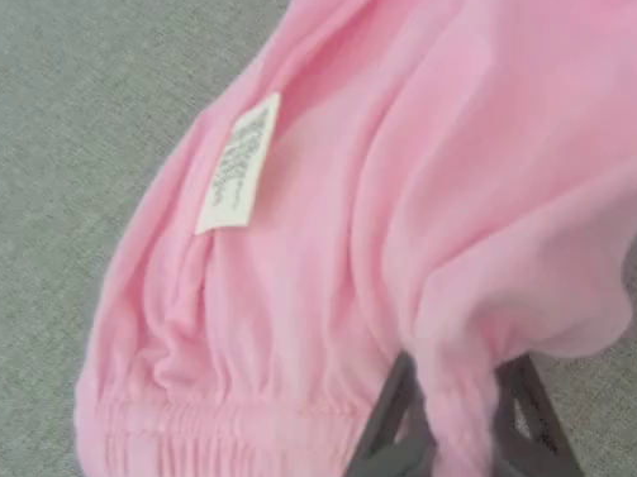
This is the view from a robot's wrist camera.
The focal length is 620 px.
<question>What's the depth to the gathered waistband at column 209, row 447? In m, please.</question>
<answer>0.146</answer>
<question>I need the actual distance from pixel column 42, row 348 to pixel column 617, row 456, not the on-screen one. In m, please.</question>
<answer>0.167</answer>
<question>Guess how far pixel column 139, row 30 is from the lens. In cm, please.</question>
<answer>26.4</answer>
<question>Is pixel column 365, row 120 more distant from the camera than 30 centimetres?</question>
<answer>No</answer>
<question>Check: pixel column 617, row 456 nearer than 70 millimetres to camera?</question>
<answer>No</answer>
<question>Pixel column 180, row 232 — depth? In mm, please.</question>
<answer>169</answer>
